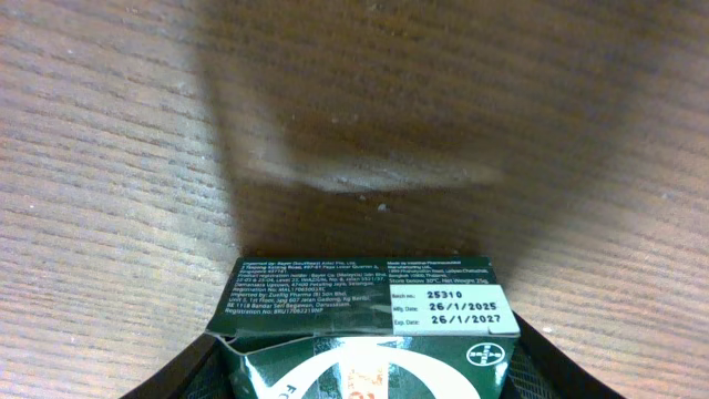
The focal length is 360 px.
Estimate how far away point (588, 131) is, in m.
0.076
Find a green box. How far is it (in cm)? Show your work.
Position in the image: (348, 327)
Endpoints: (207, 328), (519, 328)
Apparent size = 519 - 207 = 312 px
True size ≈ 6.1 cm
Depth = focal length * true size / apparent size = 360 * 6.1 / 312 = 7.0 cm
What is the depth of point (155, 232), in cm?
8.9
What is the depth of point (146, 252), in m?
0.092
